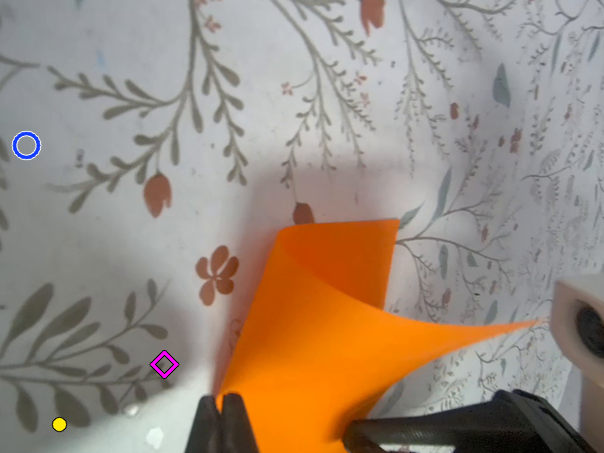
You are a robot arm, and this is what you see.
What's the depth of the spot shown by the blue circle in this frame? 57 millimetres
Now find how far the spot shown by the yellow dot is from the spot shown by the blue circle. 65 millimetres
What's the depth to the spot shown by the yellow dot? 72 millimetres
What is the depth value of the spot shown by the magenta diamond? 91 millimetres
